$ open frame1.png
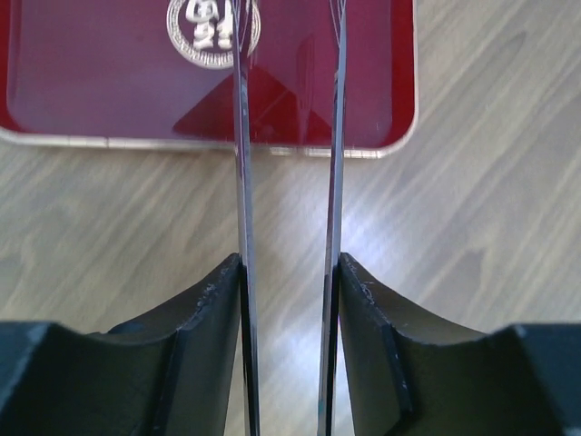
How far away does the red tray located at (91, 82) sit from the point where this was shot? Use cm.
20.1

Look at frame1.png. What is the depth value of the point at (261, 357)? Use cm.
20.8

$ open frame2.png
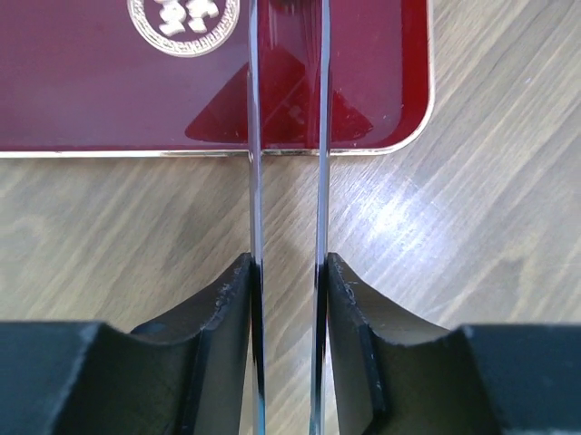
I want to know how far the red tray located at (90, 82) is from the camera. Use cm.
17.8

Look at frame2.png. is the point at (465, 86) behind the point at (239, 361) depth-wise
yes

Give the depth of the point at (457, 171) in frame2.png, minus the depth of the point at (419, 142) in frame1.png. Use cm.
-4.2

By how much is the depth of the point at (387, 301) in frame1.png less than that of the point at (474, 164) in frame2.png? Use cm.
9.5

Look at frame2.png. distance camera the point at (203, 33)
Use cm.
18.0

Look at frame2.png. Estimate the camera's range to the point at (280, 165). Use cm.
18.4

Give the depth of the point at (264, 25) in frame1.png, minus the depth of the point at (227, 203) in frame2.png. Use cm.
3.4

